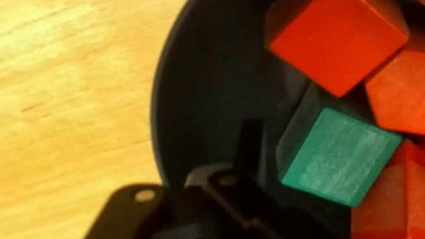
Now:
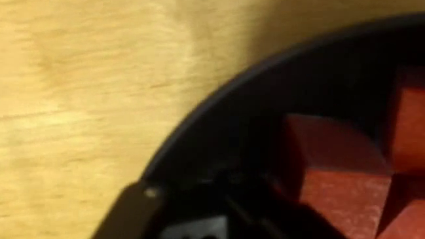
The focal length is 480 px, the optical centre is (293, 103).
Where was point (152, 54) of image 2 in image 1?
out of view
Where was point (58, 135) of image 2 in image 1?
[72, 31]
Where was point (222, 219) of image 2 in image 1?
on the gripper
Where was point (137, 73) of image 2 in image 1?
out of view
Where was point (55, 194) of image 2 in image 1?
[84, 87]
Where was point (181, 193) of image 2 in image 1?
on the gripper
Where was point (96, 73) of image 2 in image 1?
out of view
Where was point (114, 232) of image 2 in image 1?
on the gripper
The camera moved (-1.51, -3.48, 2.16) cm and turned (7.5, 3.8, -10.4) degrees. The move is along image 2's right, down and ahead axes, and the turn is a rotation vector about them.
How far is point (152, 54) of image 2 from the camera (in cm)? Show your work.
Match in image 1: out of view, so can't triangulate
Estimated depth ≈ 17.0 cm
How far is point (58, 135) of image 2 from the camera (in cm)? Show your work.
Match in image 1: (72, 31)
Lens distortion: small
Without the rotation = (72, 31) rotated by (-7.5, -3.8, 10.4) degrees = (48, 51)
Parallax in y = 51 - 135 = -84 px
Pixels from centre = 51 - 103 = -52 px
Depth = (focal length × move down - pixels from centre × move ahead) / parallax = (480 × (-3.48) - (-52) × 2.16) / (-84) = (-1670.4 - (-112.32)) / (-84) = -1558.08 / (-84) = 18.5 cm
